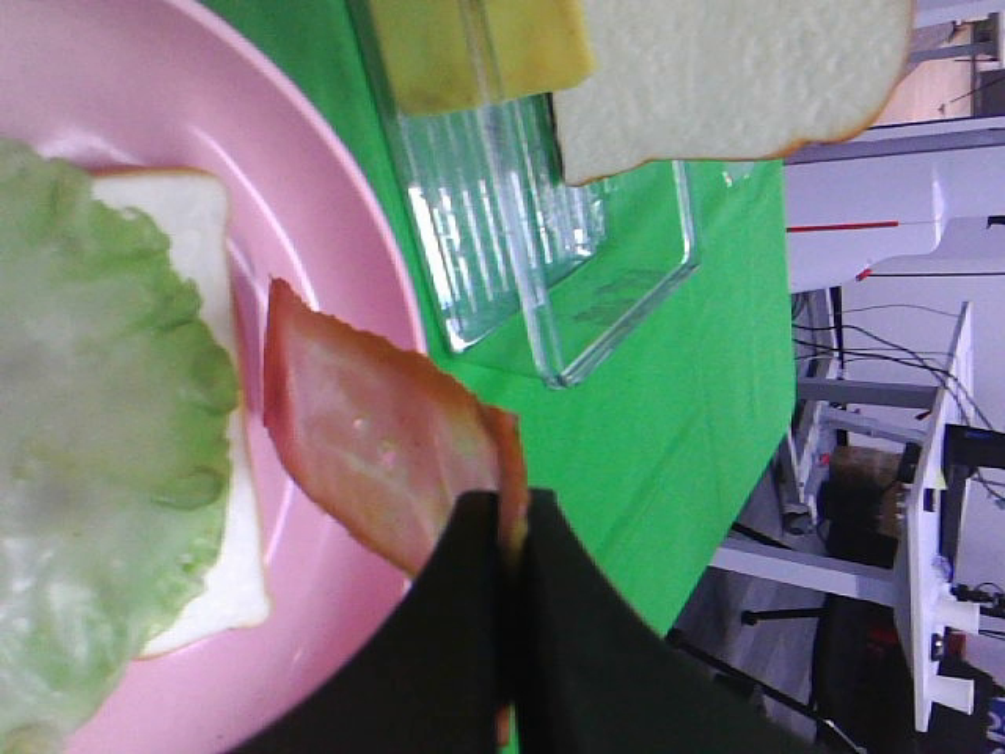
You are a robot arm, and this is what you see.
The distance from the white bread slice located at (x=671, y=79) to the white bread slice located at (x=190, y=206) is 19.8 centimetres.
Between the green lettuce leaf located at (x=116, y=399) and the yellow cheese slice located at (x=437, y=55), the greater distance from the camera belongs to the yellow cheese slice.
